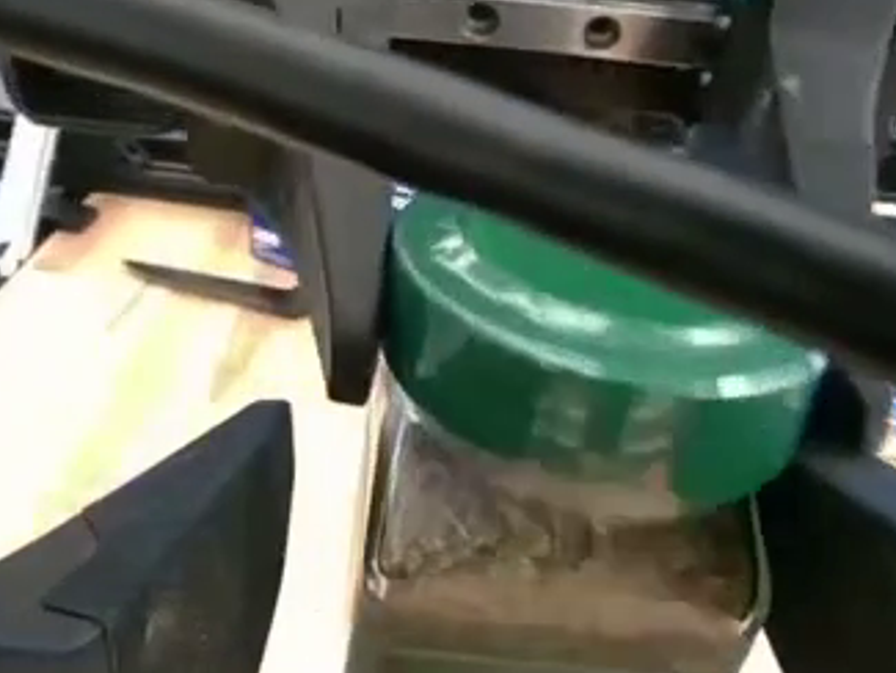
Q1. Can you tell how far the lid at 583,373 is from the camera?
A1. 7.3cm

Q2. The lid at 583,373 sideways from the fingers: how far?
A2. right 0.3cm

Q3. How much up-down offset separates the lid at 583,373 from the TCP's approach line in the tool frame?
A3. up 2.3cm

